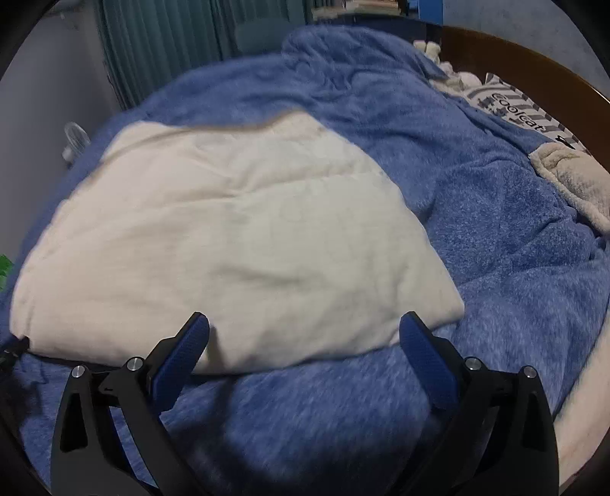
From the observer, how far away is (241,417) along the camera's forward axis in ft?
0.28

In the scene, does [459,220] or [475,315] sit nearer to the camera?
[475,315]

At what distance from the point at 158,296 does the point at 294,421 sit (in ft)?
0.32

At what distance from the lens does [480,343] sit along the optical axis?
9.6cm

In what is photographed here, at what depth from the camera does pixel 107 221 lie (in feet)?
0.47

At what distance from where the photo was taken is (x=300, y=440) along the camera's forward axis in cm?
7.4

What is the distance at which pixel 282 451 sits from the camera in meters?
0.07

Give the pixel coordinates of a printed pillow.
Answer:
(522,111)

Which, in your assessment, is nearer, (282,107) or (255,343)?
(255,343)

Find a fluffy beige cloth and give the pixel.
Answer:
(576, 183)

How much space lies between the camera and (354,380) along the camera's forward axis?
0.09m

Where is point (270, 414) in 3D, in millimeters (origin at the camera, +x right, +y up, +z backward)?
(-16, -72, -85)

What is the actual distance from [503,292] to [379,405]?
0.16 m

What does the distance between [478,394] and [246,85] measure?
2.754 ft

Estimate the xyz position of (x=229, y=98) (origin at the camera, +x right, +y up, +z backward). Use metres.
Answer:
(-0.228, 0.455, -0.566)

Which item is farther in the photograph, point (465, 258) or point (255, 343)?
point (465, 258)

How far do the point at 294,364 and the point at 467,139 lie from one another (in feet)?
1.13

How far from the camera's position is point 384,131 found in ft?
1.02

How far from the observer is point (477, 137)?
0.25 m
